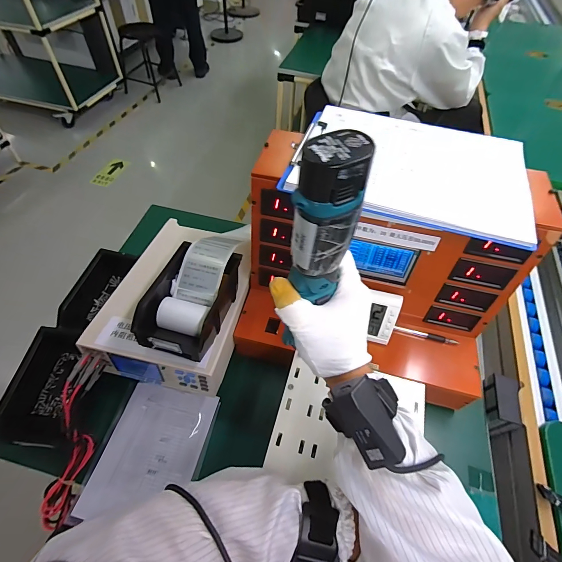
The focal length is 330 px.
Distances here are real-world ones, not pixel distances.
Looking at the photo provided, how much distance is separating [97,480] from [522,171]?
29.49 inches

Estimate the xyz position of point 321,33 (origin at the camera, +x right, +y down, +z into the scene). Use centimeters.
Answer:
(22.0, -135.3, 178.2)

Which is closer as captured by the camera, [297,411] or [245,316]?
[297,411]

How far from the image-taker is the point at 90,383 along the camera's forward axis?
1.569ft

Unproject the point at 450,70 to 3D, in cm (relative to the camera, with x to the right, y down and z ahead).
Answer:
(49.2, -61.0, 94.7)

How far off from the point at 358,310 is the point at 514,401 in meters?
0.445

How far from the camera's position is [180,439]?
52.9 centimetres

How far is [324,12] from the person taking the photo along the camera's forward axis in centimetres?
174.3

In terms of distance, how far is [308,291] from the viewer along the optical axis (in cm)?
28.0

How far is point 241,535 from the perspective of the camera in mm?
277

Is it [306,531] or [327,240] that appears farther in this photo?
[306,531]

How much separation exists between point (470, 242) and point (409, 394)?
21.9cm

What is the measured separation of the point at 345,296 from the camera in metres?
0.290

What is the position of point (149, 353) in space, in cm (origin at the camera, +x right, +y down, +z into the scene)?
(-19.1, 10.6, 47.3)

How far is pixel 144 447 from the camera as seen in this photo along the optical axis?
516 millimetres

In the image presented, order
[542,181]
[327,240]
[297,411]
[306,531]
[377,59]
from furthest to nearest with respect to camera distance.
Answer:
[377,59] > [542,181] > [297,411] > [306,531] > [327,240]

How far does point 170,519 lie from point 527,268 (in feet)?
1.671

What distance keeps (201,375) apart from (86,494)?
0.784ft

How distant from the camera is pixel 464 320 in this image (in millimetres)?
535

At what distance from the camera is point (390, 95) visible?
101.6 cm

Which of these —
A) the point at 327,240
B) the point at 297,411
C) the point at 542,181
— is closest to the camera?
the point at 327,240

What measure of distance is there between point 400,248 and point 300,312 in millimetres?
271
